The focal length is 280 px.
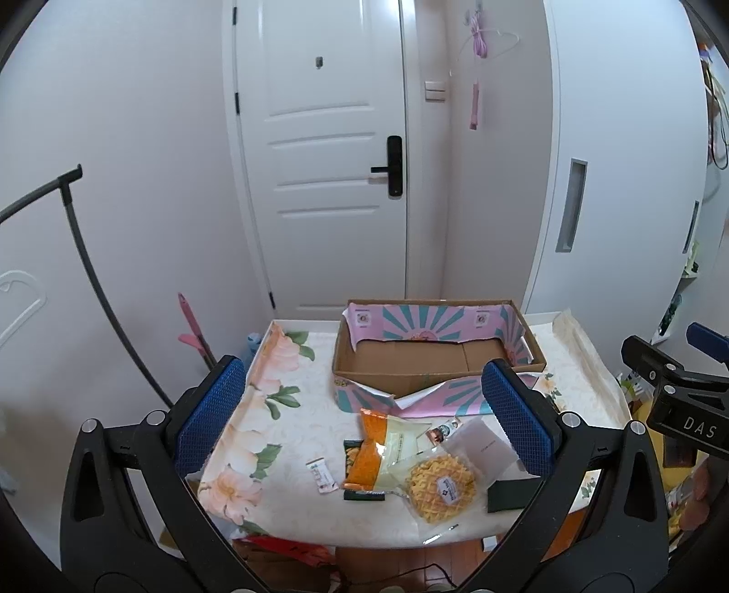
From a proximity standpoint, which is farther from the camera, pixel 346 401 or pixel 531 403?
pixel 346 401

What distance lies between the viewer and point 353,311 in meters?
0.507

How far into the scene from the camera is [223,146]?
103.9 cm

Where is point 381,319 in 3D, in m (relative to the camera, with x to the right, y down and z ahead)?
(0.030, 0.075, 0.512)

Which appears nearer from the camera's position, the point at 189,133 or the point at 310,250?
the point at 189,133

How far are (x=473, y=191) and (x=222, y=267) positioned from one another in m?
1.046

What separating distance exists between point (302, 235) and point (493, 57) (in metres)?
1.109

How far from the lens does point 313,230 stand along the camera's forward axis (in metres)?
1.322

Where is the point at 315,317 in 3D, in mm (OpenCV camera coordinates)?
(-285, 229, 1603)

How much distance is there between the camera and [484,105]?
25.05 inches

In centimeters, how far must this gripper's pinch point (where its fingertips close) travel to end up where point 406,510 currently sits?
30.0

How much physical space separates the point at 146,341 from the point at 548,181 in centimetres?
108.3

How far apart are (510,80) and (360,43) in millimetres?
756

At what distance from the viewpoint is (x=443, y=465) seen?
0.285m

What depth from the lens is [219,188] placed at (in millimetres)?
1053

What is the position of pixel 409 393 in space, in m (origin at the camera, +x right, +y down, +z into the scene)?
(0.063, 0.161, 0.367)

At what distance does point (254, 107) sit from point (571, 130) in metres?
1.188

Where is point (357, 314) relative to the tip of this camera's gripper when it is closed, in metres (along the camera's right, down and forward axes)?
(-0.012, 0.032, 0.382)

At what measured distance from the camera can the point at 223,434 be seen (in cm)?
33.8

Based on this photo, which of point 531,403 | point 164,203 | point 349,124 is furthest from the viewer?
point 349,124

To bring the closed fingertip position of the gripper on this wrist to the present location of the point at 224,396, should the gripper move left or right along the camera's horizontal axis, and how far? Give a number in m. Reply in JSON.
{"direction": "left", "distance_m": 0.050}

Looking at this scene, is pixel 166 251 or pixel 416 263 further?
pixel 416 263

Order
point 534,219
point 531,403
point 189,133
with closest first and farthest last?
point 531,403, point 534,219, point 189,133

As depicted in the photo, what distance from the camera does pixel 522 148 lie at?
48.5cm

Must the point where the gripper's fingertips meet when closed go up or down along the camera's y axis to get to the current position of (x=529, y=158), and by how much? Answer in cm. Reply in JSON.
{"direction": "up", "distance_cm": 27.9}

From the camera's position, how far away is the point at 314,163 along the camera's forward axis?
3.785 feet

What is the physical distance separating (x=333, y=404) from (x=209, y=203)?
0.959 meters
